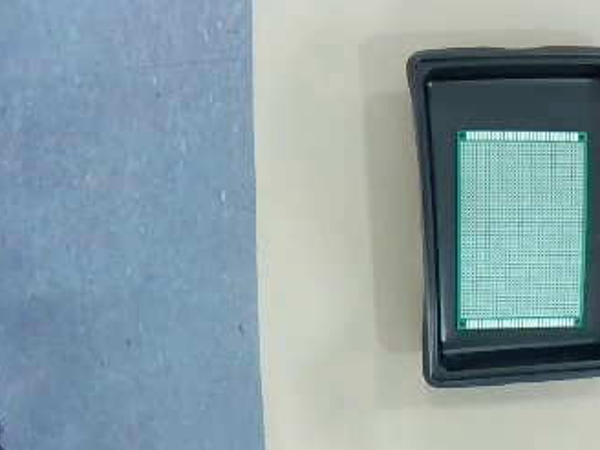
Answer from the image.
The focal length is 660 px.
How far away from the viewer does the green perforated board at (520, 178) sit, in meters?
About 0.377 meters

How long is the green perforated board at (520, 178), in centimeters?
About 11.9 centimeters

